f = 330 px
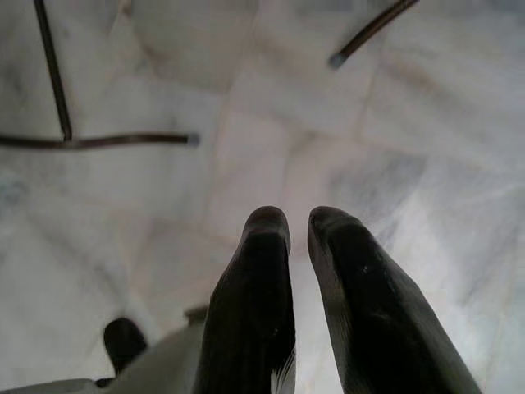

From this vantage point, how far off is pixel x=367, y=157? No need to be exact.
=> The camera is 655 mm from pixel x=367, y=157.
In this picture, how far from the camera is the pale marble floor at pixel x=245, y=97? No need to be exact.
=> Approximately 713 mm.
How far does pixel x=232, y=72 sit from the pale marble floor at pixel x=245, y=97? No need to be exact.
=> Looks like 76 mm.
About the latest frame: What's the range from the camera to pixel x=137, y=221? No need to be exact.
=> Approximately 702 mm.
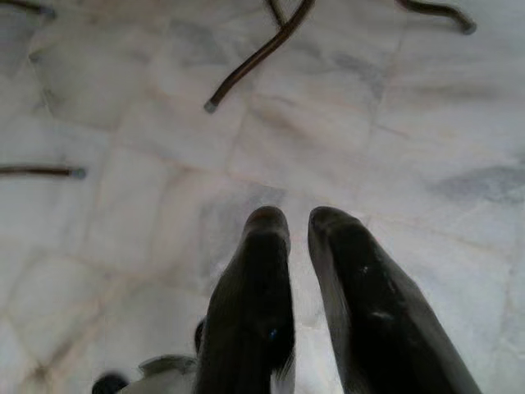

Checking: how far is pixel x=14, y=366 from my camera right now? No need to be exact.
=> Its depth is about 660 mm.
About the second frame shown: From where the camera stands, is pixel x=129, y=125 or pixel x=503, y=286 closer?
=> Pixel x=503, y=286 is closest.
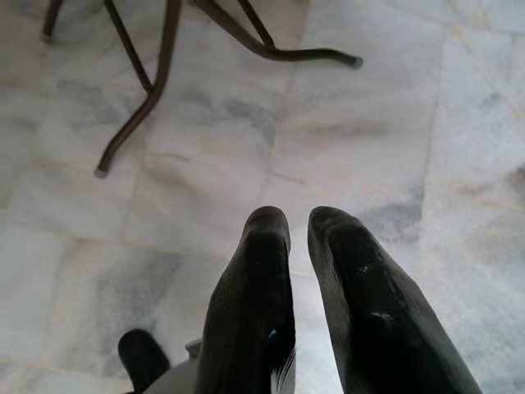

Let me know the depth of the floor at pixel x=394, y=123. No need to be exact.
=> Approximately 746 mm.
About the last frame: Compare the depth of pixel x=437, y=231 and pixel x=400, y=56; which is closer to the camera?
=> Pixel x=437, y=231 is nearer.
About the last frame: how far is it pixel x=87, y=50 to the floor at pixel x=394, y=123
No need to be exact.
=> Around 804 mm, point to point.
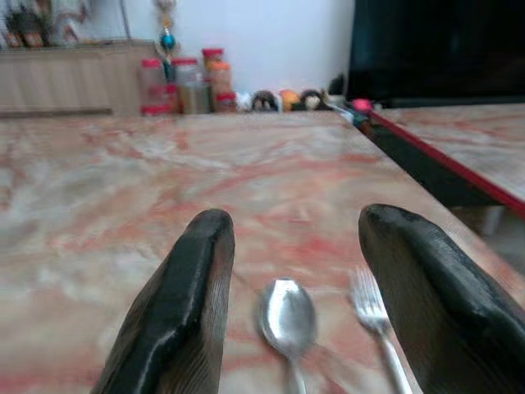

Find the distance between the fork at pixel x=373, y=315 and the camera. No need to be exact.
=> Somewhere near 252 mm.
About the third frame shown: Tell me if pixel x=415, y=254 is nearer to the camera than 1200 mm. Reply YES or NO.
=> YES
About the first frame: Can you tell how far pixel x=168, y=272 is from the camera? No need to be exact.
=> Depth: 674 mm.
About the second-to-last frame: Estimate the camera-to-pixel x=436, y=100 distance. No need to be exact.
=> It's 759 mm away.
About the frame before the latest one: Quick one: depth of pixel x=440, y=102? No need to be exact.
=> Depth: 757 mm.
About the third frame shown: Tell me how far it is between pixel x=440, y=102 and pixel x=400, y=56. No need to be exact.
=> About 148 mm apart.
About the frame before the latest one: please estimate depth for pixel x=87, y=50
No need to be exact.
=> About 874 mm from the camera.
